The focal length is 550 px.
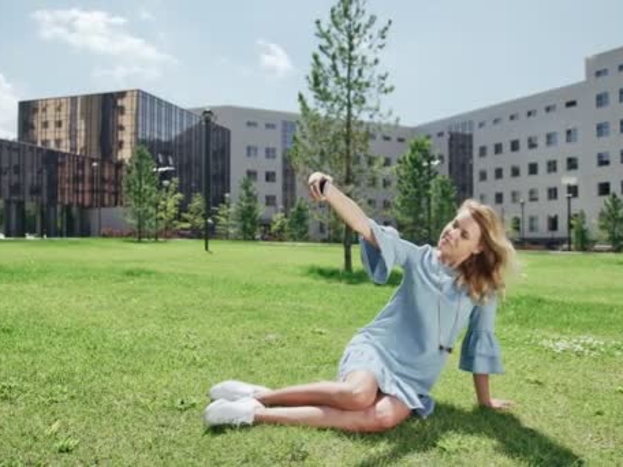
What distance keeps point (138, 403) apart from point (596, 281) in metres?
19.7

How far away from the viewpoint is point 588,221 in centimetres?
6667

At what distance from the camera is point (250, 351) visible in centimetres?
739

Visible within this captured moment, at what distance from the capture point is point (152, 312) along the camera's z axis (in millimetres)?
10290

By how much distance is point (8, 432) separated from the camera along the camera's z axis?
4.23 metres

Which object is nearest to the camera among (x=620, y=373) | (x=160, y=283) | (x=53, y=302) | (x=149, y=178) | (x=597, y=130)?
(x=620, y=373)

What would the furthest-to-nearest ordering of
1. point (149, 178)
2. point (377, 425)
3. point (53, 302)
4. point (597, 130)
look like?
point (597, 130) → point (149, 178) → point (53, 302) → point (377, 425)

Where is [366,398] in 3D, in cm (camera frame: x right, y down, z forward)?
(43, 127, 425)

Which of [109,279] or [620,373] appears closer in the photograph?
[620,373]

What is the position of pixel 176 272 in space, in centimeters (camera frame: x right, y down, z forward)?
(-444, 128, 1813)

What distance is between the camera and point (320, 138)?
2297 cm

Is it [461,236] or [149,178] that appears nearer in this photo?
[461,236]

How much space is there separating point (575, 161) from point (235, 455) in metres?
76.3

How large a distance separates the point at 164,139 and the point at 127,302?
7208 centimetres

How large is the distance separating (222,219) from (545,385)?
60.0m

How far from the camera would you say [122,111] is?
250 ft

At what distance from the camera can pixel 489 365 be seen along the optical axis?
4824 millimetres

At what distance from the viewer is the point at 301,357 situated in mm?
7121

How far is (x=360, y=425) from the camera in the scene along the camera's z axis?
4.29 metres

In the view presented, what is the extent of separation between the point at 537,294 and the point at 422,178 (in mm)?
38409

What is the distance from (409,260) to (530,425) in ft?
6.03

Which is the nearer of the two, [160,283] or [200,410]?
[200,410]

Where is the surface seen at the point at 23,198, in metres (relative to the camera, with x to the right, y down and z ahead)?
(-37.39, -4.53, 71.31)
